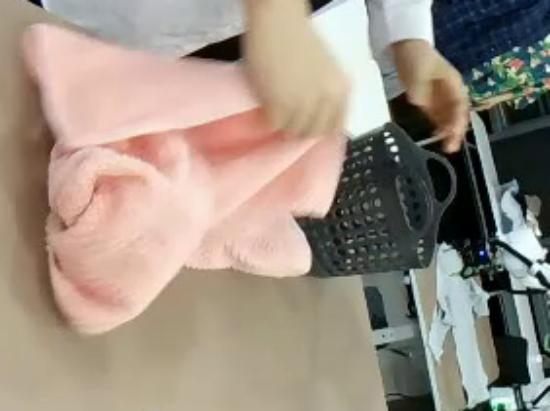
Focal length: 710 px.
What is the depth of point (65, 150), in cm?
57.9
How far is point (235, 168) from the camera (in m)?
0.658
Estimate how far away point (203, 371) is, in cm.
79.9
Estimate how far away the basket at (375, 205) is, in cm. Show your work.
Physical size ≈ 21.3 cm
Opposite edges: (364, 135), (376, 273)
Size in pixels = √((376 - 364)² + (273 - 135)²) = 139 px
Depth = focal length × physical size / size in pixels = 710 × 21.3 / 139 = 108.8 cm
